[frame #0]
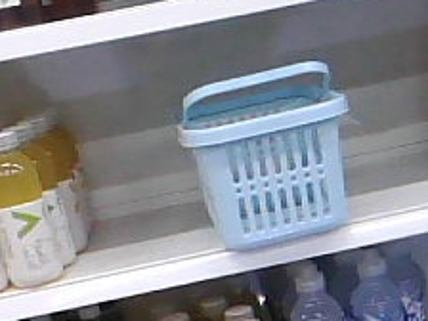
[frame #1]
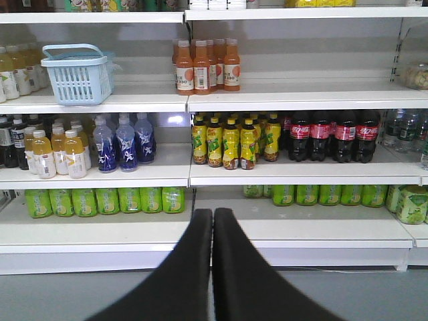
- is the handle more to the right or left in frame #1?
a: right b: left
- b
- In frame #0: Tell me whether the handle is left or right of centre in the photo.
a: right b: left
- a
